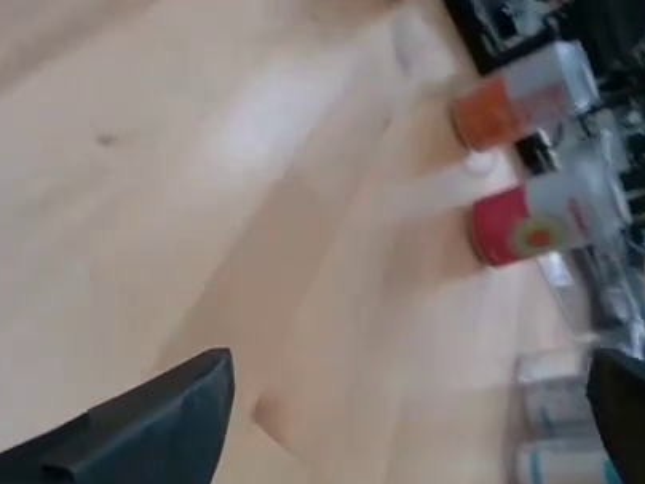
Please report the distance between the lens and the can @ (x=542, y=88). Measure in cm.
~45.2 cm
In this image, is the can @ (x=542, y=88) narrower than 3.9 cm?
no
